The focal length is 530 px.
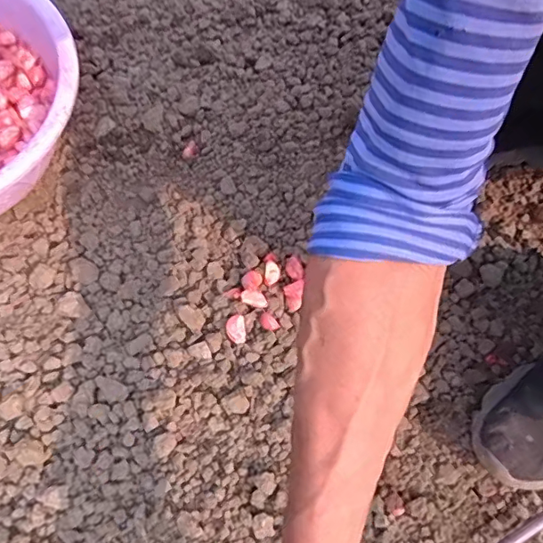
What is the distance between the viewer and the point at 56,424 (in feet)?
1.810

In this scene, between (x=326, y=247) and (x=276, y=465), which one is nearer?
(x=326, y=247)

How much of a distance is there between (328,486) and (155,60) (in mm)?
644

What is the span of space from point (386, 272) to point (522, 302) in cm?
38.2

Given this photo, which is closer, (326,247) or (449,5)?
(449,5)

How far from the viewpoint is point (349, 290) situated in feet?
1.015

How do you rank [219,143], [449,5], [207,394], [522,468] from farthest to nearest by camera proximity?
[219,143] > [207,394] > [522,468] > [449,5]

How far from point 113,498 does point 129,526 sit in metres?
0.031

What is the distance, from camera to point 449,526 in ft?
1.692

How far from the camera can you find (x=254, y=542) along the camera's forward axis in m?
0.498

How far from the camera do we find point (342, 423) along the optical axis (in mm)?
305

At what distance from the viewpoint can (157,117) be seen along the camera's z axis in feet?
2.337

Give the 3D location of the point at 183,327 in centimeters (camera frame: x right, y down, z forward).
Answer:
(-9.8, 6.2, 59.6)

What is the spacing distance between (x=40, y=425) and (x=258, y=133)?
1.424 ft

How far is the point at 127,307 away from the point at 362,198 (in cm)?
37.3

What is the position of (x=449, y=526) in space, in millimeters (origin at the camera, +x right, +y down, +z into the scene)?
(172, 247, 515)

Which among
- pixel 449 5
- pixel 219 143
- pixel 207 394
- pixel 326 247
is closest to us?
pixel 449 5

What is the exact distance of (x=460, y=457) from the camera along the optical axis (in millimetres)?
538

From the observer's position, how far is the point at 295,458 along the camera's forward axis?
1.035 feet

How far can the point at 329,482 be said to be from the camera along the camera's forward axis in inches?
11.85

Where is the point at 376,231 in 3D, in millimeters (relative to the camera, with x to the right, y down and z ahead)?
(60, -23, 307)

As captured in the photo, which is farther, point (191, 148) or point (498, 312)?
point (191, 148)

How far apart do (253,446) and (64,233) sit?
0.337 meters
